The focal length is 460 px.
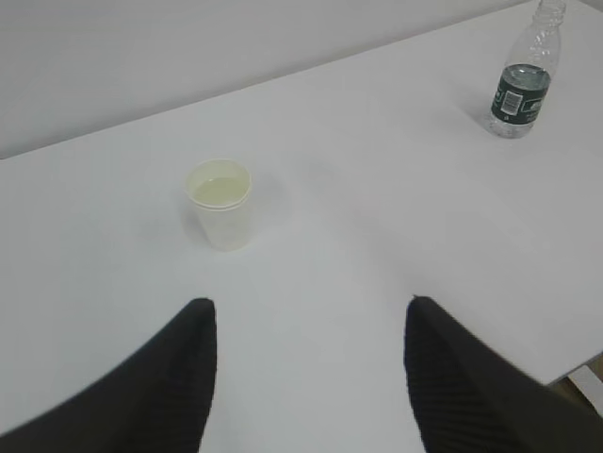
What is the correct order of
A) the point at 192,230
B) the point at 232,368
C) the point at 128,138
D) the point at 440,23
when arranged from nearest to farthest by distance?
the point at 232,368
the point at 192,230
the point at 128,138
the point at 440,23

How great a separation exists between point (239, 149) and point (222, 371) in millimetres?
321

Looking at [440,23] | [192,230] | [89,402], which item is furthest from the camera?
[440,23]

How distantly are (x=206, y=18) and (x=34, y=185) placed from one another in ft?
1.08

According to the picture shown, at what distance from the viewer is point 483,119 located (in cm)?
67.9

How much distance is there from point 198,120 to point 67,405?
0.66 m

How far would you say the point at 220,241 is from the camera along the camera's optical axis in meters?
0.52

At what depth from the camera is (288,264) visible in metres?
0.52

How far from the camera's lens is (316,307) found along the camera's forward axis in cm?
48.3

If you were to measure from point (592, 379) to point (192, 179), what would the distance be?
1.15 m

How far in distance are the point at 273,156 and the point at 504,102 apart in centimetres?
31.5

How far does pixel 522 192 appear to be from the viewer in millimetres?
580

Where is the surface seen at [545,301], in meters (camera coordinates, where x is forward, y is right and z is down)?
(0.478, 0.249, 0.092)

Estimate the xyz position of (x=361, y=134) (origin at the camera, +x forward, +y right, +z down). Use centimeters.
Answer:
(66.7, 8.6, -11.1)

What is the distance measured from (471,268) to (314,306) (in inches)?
6.99

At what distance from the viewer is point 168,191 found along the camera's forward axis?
1.987ft

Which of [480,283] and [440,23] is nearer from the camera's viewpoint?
[480,283]

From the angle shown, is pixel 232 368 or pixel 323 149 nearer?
pixel 232 368

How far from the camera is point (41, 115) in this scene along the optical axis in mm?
664

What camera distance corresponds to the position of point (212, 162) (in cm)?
51.2

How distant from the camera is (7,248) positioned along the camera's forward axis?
0.55 m

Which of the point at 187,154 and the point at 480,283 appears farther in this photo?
the point at 187,154

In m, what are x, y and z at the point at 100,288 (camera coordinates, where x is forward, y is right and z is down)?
(0.509, -0.219, 0.084)
